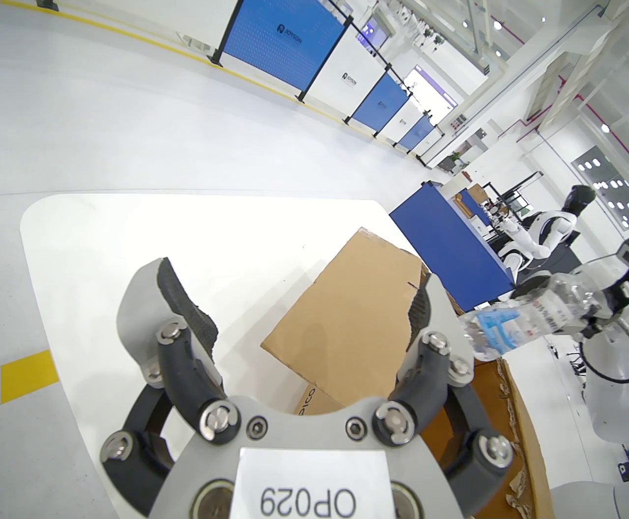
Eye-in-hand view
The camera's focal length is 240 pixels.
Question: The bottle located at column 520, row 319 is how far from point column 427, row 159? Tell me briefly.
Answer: I'd say 6.90m.

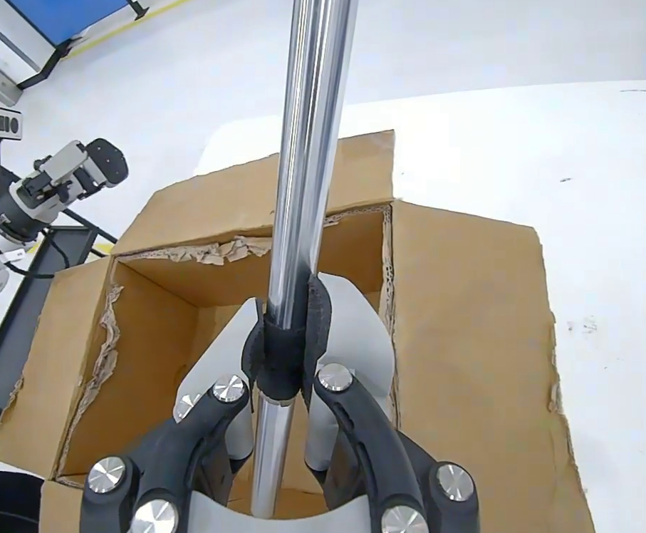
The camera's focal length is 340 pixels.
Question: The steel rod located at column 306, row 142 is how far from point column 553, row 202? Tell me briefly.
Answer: I'd say 0.39m.

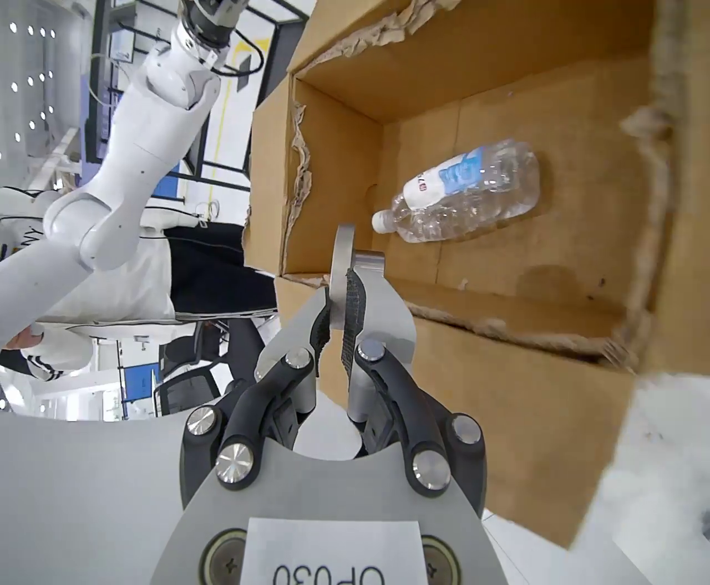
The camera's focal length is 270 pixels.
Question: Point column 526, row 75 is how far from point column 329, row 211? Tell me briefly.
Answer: I'd say 0.27m.

